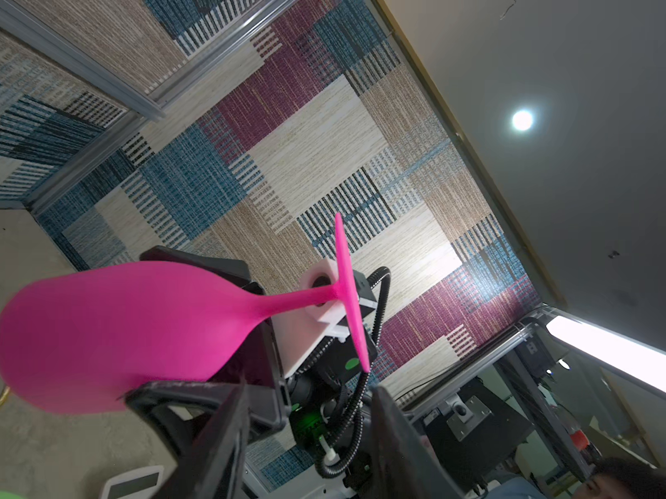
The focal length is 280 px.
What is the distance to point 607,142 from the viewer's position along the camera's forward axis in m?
1.425

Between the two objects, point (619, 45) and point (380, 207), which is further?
point (619, 45)

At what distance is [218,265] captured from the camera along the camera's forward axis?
209 mm

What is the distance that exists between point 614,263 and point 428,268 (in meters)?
1.978

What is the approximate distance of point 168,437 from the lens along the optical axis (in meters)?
0.142

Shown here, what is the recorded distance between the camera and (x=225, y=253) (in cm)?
72.1

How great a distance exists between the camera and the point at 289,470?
2.745 feet

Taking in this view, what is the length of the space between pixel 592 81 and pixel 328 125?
133.2 cm

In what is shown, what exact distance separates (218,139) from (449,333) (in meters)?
0.797

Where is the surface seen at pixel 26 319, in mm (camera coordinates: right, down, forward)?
(-142, 30, 118)

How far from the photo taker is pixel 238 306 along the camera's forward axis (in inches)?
5.54

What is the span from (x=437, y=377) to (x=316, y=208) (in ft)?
1.881

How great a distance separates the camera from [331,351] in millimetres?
274

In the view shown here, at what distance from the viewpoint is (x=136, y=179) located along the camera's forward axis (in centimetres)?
67.2

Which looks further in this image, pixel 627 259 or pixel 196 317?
pixel 627 259

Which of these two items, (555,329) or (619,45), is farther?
(619,45)

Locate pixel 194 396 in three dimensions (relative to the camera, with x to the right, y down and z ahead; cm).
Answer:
(-6.7, 6.6, 13.1)

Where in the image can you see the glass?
(120, 333)
